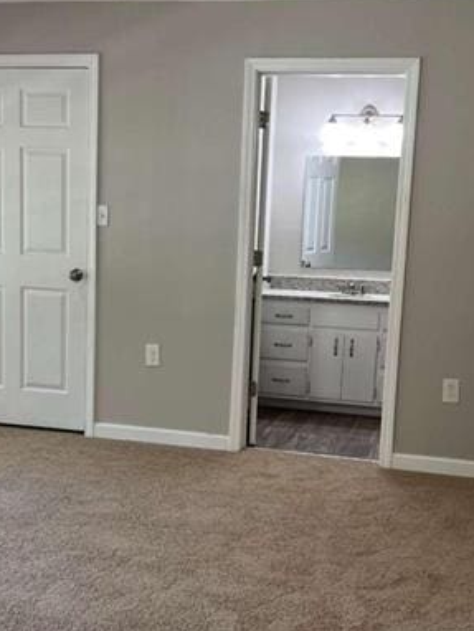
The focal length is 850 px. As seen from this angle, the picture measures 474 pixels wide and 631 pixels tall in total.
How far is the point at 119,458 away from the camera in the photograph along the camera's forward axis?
437 cm

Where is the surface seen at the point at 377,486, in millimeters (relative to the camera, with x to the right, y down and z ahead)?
(679, 832, 4117)

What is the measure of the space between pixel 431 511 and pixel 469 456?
2.10 ft

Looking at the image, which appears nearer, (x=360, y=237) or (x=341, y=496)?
(x=341, y=496)

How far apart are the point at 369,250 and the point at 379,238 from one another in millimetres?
107

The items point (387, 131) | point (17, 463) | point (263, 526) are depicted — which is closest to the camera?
point (263, 526)

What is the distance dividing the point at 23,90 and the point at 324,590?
3155 millimetres

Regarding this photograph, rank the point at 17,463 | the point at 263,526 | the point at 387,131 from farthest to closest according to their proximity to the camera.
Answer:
the point at 387,131 → the point at 17,463 → the point at 263,526

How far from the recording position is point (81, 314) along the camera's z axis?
186 inches

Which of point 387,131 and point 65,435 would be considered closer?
point 65,435

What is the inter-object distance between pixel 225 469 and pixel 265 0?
7.74ft

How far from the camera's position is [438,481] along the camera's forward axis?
4249mm

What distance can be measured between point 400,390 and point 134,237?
1628mm

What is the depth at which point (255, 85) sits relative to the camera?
14.5 ft

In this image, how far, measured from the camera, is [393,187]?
19.7ft

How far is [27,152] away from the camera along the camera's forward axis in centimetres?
470

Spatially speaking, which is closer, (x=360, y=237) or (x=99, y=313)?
(x=99, y=313)

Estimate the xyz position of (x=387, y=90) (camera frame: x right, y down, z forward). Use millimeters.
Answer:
(1035, -1554, 6031)

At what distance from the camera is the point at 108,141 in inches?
180

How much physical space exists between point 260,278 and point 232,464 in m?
1.04

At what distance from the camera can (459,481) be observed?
4262 millimetres

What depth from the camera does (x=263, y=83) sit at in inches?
177

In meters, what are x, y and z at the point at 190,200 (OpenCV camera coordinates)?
(-0.25, -0.60, 4.52)
